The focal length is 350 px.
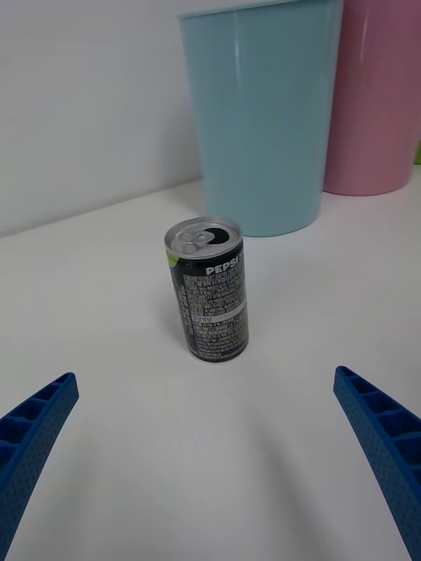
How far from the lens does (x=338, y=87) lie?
39.6 cm

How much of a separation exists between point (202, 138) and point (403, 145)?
255mm

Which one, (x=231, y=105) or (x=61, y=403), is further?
(x=231, y=105)

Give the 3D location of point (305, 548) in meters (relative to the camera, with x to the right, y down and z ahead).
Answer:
(0.048, 0.132, 0.169)

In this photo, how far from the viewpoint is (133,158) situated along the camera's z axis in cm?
51.4

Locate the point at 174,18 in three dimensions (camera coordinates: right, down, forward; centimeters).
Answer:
(-4.4, -33.9, 43.8)

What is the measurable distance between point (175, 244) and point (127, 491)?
0.15 metres

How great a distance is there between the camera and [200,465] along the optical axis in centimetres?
20.8

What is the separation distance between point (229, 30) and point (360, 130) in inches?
8.29

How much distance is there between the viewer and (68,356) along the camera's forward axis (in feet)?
0.97

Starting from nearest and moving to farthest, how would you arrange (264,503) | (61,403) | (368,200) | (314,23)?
1. (61,403)
2. (264,503)
3. (314,23)
4. (368,200)

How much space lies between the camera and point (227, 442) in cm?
21.7

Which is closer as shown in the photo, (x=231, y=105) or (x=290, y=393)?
(x=290, y=393)

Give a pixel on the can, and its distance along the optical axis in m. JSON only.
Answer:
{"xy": [209, 294], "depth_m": 0.229}

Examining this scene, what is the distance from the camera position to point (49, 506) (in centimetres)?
19.8

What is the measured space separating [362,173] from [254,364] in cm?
31.9

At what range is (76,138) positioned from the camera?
467mm

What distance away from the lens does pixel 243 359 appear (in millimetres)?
270
